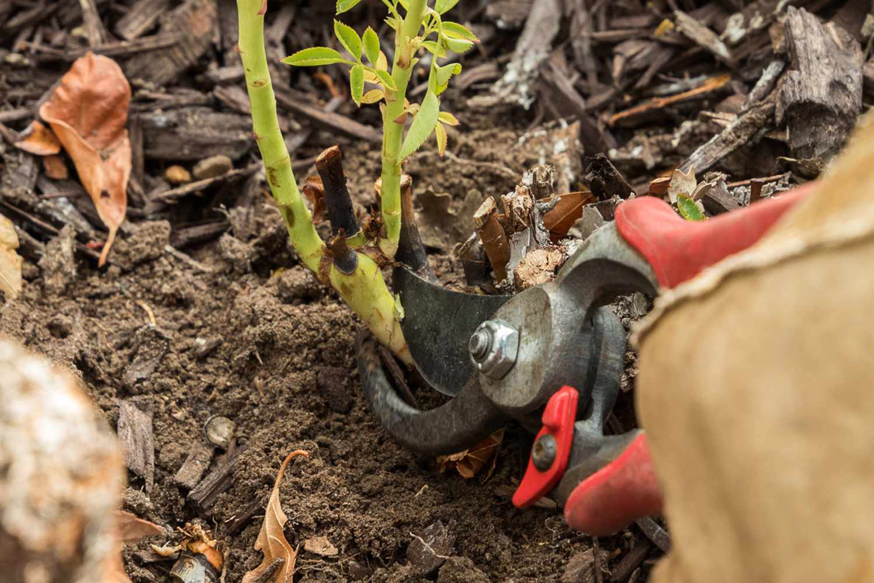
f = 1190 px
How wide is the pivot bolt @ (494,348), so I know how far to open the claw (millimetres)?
Looks like 16 millimeters.

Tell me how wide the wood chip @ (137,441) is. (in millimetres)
The wood chip @ (137,441): about 13 millimeters.

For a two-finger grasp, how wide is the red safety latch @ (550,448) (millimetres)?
I'd say 11 millimeters.

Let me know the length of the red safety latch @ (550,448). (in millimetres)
That's around 38 millimeters.

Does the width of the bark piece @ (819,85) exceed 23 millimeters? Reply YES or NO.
YES

